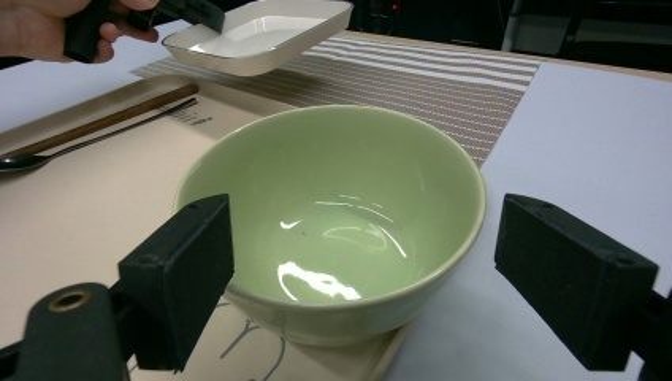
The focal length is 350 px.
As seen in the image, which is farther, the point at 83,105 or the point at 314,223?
the point at 83,105

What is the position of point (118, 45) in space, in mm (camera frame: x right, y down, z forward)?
(-344, -229, 541)

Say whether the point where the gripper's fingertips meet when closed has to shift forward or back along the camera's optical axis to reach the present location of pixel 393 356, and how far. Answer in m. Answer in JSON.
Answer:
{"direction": "forward", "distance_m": 0.035}

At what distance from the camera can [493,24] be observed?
5.124 ft

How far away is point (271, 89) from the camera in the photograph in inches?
14.52

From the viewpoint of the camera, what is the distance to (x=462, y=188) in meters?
0.149

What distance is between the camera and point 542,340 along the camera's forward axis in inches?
5.85

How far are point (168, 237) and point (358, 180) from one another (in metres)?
0.133

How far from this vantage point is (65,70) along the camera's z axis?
0.462 metres

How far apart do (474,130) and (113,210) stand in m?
0.276

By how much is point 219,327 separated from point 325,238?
0.068 metres

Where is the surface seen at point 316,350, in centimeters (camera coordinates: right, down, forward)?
(-0.8, 7.0, 15.0)

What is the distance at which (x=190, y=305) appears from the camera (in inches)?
2.88

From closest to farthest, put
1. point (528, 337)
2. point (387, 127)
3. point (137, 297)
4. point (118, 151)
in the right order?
point (137, 297)
point (528, 337)
point (387, 127)
point (118, 151)

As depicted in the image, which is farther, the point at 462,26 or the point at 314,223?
the point at 462,26

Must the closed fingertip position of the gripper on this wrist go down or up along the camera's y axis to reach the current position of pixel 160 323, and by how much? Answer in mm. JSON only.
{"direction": "down", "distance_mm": 19}

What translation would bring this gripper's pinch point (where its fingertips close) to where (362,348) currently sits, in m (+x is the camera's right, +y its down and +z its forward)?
(0.003, 0.062, 0.037)

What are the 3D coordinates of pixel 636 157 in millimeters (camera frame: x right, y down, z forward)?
(213, -23, 242)

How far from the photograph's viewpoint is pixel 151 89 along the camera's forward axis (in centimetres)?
38.5

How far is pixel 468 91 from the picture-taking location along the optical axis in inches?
13.23

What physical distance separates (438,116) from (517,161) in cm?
8.0

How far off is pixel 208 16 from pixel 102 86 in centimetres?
16.7

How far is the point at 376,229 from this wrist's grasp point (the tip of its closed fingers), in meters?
0.081

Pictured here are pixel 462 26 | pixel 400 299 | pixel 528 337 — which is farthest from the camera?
pixel 462 26

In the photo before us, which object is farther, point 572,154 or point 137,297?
point 572,154

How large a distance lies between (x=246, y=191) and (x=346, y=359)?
94 mm

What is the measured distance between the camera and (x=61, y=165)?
10.90 inches
